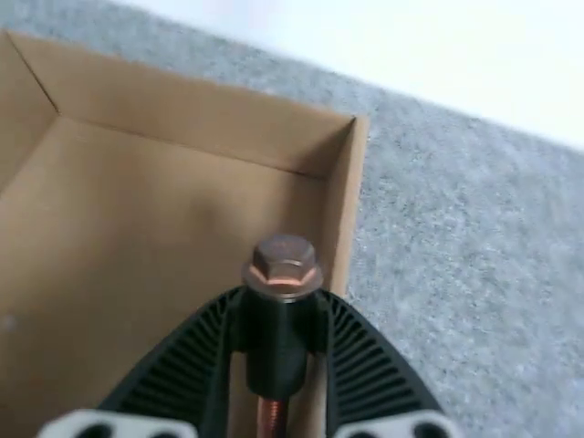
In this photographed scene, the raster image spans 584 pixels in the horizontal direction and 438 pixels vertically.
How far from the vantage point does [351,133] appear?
6.56 inches

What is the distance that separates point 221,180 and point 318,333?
10.9 centimetres

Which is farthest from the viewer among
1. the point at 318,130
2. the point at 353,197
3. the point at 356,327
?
the point at 318,130

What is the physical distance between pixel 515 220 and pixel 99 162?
20.7 centimetres

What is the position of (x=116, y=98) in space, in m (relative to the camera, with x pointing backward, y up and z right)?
(-0.182, 0.054, -0.082)

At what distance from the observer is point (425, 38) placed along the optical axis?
0.678 feet

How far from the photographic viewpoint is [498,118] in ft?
0.77

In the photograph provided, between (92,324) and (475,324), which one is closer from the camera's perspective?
(92,324)

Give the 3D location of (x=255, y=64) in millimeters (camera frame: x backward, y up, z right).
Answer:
(-239, 90, -27)

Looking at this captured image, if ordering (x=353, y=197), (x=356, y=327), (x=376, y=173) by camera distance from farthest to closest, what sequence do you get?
(x=376, y=173) > (x=353, y=197) > (x=356, y=327)

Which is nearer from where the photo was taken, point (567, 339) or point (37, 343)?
point (37, 343)

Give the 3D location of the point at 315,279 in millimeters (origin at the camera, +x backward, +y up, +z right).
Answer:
(-107, -16, 3)

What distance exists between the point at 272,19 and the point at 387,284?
6.00 inches

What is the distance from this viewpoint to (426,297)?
188 mm

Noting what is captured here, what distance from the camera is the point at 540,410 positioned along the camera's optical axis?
0.562 ft

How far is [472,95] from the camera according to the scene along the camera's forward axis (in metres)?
0.23

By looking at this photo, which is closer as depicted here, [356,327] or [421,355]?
[356,327]

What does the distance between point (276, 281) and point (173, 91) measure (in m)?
0.11

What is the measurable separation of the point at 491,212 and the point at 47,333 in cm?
20.8

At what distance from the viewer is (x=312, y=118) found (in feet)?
0.55

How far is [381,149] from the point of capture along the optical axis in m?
0.22

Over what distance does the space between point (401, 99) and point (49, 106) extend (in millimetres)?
183

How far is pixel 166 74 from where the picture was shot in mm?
164
